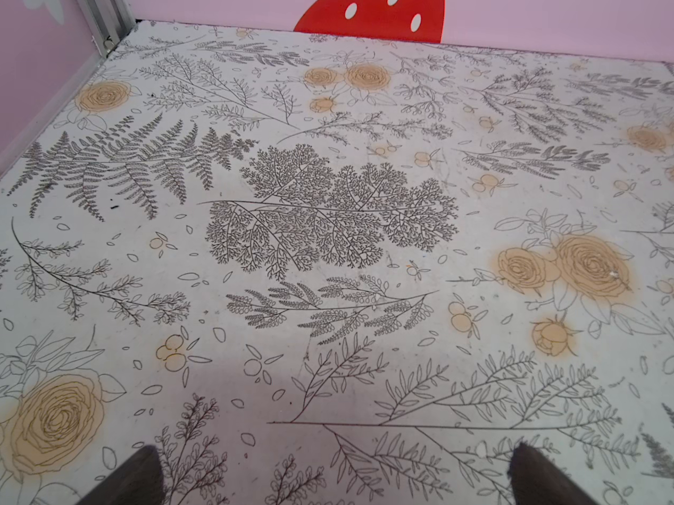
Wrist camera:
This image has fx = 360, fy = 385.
Find the depth of the spot at pixel 139,209.
=> Maybe 0.225 m.
Which of the spot at pixel 398,89 and the spot at pixel 185,144 is at the greater distance from the camera?
=> My answer is the spot at pixel 398,89.
Under 0.3 m from the camera, the spot at pixel 247,358?
=> yes
